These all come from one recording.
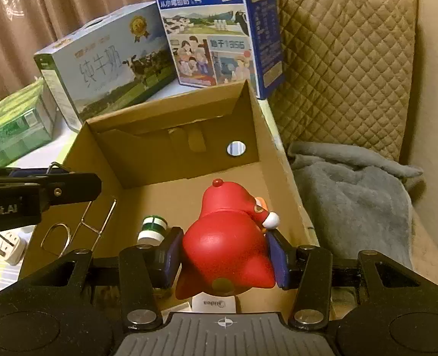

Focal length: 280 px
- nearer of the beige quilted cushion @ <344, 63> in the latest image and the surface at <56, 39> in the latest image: The beige quilted cushion @ <344, 63> in the latest image
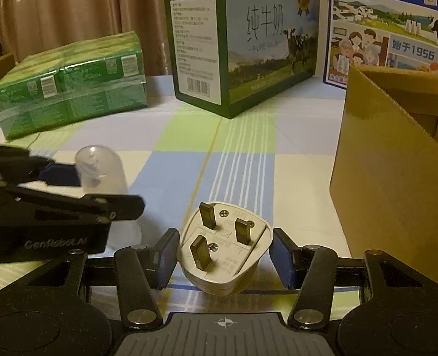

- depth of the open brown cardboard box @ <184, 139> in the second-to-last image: 0.363 m
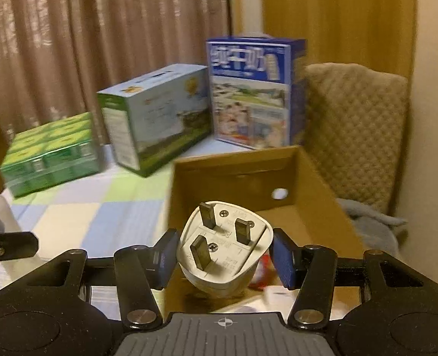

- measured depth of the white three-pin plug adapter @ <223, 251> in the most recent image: 0.132 m
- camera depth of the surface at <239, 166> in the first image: 0.406 m
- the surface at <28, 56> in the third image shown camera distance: 1.368 m
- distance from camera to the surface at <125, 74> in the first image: 0.551 m
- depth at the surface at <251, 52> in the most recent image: 0.591 m
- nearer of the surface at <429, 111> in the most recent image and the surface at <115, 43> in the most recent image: The surface at <429, 111> in the most recent image
